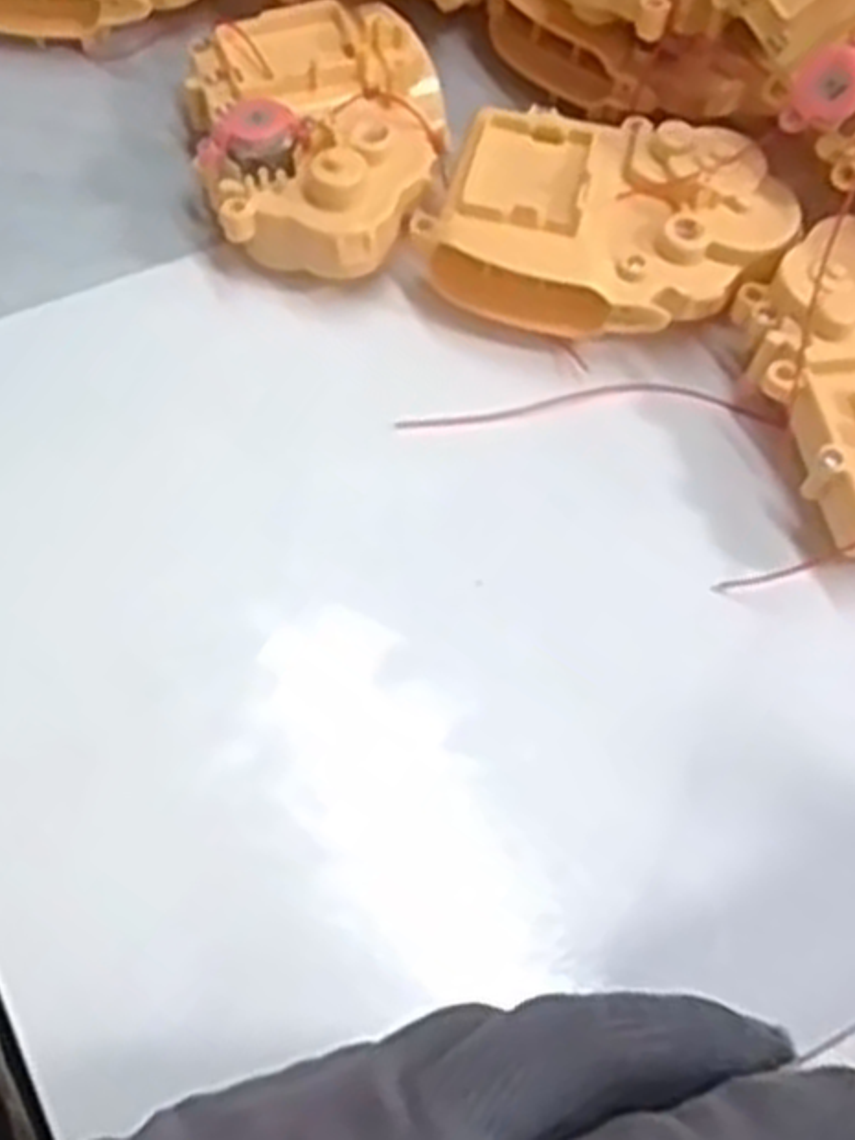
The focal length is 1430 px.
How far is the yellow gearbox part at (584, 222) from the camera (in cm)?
41.2
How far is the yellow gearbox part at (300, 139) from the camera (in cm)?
42.5
